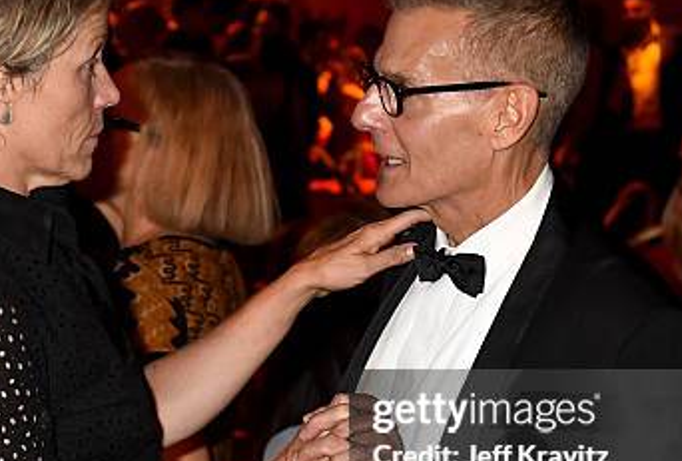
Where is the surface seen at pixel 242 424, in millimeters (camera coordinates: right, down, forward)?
(-245, 481, 4456)

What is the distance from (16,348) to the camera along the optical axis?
179 cm

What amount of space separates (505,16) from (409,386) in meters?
0.44

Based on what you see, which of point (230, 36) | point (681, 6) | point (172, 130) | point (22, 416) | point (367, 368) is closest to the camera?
point (22, 416)

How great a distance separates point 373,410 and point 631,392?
0.28 m

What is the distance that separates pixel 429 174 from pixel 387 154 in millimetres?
60

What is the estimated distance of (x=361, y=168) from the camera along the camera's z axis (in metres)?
7.99

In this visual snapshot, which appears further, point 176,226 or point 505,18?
point 176,226

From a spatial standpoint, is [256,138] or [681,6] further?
[681,6]

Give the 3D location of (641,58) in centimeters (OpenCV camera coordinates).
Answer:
(186, -106, 1133)

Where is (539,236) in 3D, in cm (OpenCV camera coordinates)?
(22, 1, 203)

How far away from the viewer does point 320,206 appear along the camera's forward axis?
770 cm

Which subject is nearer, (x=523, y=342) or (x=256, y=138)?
(x=523, y=342)

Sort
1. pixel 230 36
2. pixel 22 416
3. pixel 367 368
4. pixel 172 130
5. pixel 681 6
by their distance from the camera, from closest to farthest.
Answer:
1. pixel 22 416
2. pixel 367 368
3. pixel 172 130
4. pixel 230 36
5. pixel 681 6

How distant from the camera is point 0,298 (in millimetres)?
1804

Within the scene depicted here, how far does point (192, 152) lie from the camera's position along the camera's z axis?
10.6 feet

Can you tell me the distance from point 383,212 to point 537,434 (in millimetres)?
1581

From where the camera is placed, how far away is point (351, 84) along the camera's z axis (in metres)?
9.87

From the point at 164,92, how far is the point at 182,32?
5.63 m

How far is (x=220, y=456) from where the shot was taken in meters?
3.39

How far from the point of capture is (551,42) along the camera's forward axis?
205 centimetres

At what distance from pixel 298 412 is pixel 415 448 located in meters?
1.13

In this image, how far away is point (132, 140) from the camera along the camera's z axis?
3245mm
